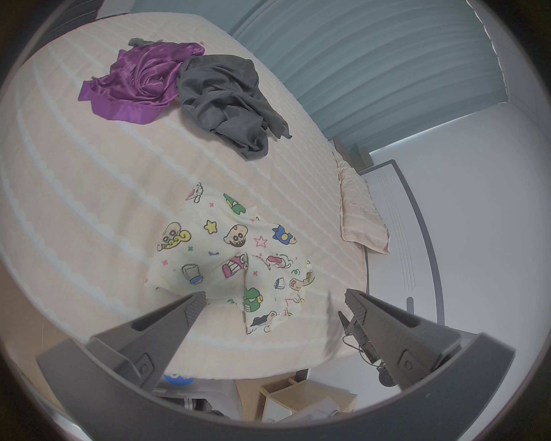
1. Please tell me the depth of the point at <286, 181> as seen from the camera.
Its depth is about 18.3 inches.
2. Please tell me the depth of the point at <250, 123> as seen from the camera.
Its depth is about 12.1 inches.
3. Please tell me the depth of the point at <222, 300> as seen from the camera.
Its depth is about 8.3 inches.
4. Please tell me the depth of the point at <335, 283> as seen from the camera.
Its depth is about 20.7 inches.
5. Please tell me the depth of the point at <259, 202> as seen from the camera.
Its depth is about 14.0 inches.
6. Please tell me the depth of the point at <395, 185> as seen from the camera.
Its depth is about 39.1 inches.
